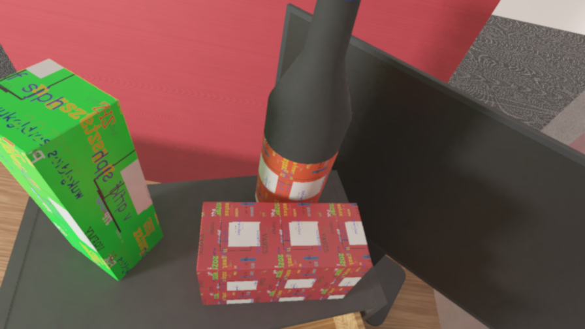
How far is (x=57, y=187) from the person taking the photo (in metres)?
0.21

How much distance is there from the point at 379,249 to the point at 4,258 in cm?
78.6

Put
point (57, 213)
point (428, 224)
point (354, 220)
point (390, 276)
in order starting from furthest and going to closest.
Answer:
1. point (390, 276)
2. point (428, 224)
3. point (354, 220)
4. point (57, 213)

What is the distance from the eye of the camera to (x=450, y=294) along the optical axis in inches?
23.88

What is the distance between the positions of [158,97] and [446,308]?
1107 millimetres

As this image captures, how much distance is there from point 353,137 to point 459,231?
22.5 cm

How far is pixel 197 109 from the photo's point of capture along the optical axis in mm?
1088

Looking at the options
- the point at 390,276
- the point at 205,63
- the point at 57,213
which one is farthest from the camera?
the point at 205,63

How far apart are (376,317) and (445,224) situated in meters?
0.32

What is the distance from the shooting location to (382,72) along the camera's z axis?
431 mm

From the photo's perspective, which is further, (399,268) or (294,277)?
(399,268)

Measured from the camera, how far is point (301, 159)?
281 millimetres

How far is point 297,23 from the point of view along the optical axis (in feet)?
1.54

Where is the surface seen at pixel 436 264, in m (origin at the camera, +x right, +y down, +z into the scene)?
(0.264, 0.184, 0.583)

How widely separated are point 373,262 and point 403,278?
4.76 inches

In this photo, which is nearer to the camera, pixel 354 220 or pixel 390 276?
pixel 354 220

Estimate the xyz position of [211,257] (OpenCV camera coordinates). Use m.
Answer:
(-0.069, 0.079, 0.270)

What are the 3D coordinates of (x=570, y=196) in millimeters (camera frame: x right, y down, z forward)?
(329, 37, 377)

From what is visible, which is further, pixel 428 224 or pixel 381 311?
pixel 381 311

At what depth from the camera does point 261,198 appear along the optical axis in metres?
0.36

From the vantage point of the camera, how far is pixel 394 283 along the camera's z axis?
764 mm

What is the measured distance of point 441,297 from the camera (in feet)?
3.13

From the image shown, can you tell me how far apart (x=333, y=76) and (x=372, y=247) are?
0.53 m
